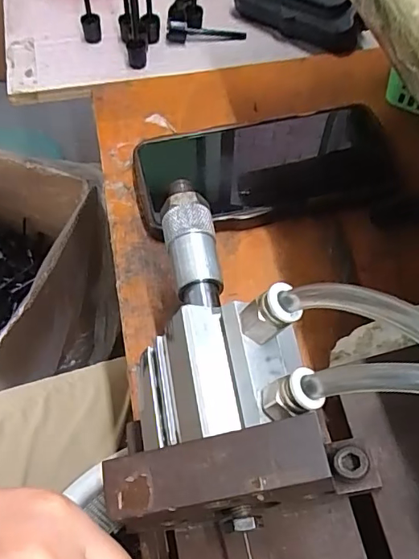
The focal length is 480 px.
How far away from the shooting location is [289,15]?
1.398 feet

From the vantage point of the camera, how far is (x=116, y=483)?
5.53 inches

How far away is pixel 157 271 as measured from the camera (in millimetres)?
299

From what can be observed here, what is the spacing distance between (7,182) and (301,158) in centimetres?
50.0

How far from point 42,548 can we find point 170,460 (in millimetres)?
45

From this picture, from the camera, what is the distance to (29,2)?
44.9cm

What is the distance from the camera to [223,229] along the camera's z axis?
1.033 ft

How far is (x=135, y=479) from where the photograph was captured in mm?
140

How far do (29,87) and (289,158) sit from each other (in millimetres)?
233

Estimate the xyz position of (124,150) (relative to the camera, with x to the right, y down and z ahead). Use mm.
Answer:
(-62, -84, 355)

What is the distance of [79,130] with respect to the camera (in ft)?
4.720

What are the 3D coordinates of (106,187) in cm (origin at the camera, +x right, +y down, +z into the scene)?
(-7.1, -5.6, 33.5)

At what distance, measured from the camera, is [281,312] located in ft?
0.532

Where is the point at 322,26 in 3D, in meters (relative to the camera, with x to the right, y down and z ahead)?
(0.082, -0.181, 0.409)

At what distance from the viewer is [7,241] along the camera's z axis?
35.09 inches
